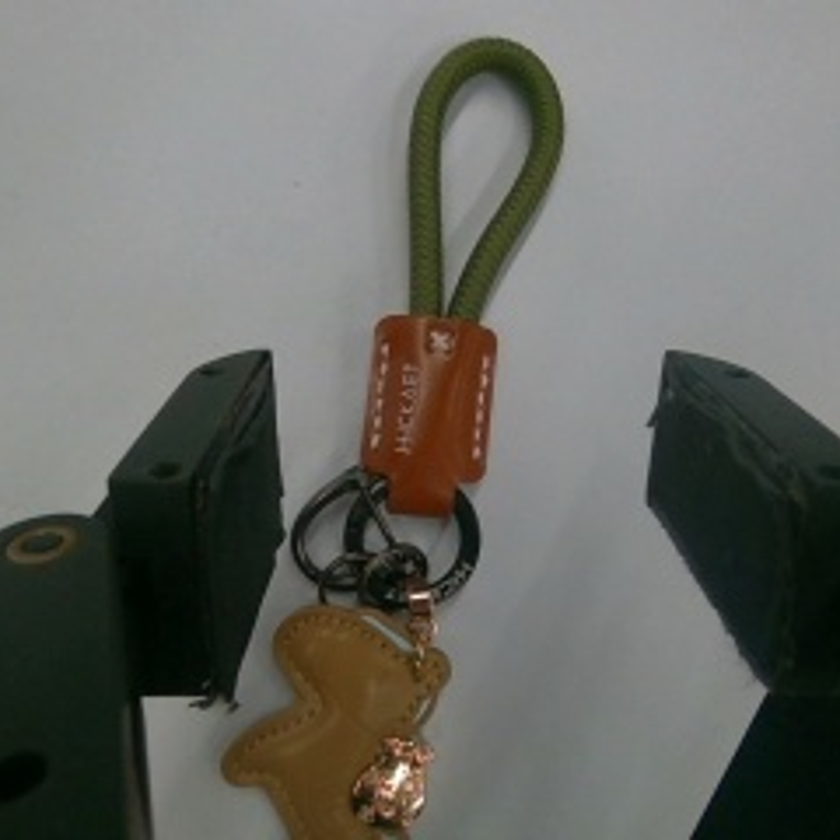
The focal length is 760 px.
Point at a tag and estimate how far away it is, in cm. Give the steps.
Location: (432, 369)
Endpoints: (417, 511), (438, 320)
Apparent span = √((438 - 417)² + (511 - 320)²) = 192 px
True span ≈ 3.9 cm
Distance from the camera = focal length · true span / apparent span = 760 · 3.9 / 192 = 15.4 cm
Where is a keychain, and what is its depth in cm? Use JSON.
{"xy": [341, 757], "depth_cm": 15.0}
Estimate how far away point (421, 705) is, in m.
0.153
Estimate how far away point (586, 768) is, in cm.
16.5
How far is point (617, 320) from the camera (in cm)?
17.4
